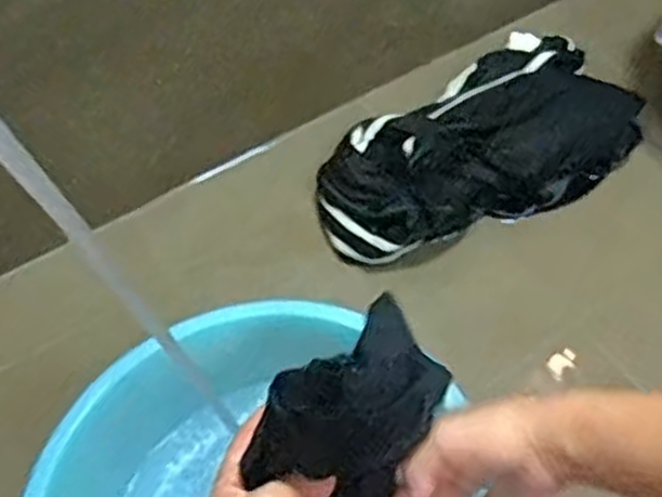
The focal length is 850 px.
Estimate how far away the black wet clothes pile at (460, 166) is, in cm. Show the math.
Opposite edges: (332, 251), (621, 86)
Actual span ≈ 37.7 cm
Apparent span = sqrt((621 - 332)^2 + (251 - 86)^2) = 333 px
Depth = focal length * actual span / apparent span = 850 * 37.7 / 333 = 96.2 cm
